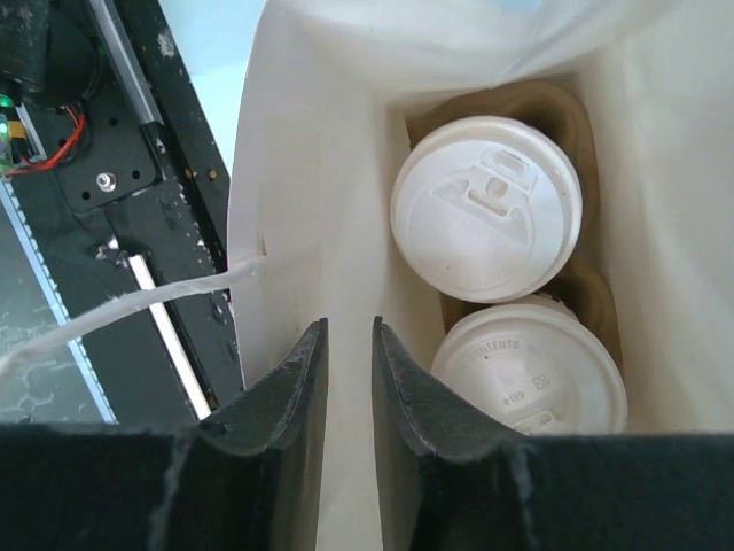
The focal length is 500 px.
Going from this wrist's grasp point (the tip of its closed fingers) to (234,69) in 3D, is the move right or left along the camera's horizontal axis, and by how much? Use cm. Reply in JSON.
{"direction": "left", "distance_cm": 9.1}

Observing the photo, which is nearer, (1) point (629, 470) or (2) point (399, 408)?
(1) point (629, 470)

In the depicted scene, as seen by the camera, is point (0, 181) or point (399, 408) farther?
point (0, 181)

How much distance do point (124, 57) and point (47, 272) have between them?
0.169 m

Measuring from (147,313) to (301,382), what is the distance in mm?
315

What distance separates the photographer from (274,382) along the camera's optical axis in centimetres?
9.5

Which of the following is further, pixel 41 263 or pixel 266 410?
pixel 41 263

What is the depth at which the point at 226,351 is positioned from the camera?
0.378 meters

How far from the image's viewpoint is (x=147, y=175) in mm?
354

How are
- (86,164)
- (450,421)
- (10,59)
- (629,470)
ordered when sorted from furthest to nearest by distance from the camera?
(86,164), (10,59), (450,421), (629,470)

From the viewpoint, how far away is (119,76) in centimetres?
35.1

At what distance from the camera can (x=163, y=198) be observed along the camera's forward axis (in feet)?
1.192

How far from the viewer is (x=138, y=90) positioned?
0.353 m

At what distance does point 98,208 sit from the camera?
359 mm

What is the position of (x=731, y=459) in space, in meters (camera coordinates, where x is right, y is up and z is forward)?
(0.024, -0.012, 0.033)

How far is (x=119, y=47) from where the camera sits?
34.8cm

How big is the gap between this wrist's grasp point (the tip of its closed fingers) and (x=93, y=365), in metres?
0.307

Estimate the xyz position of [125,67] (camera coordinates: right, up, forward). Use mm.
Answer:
(-175, 150, 350)

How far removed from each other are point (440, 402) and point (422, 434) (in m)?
0.017

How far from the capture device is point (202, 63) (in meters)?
0.356

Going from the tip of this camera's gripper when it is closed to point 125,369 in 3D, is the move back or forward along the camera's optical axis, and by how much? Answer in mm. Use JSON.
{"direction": "forward", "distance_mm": 225}

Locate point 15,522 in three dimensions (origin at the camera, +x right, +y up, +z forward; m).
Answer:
(-0.021, -0.015, 0.029)

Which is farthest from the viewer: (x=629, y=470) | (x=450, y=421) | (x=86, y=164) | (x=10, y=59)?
(x=86, y=164)

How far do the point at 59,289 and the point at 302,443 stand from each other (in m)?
0.366

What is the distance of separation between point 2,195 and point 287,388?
0.379 m

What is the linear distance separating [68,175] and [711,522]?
1.348 ft

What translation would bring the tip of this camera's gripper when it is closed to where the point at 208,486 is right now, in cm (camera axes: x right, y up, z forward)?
(-0.7, 0.0, -11.1)
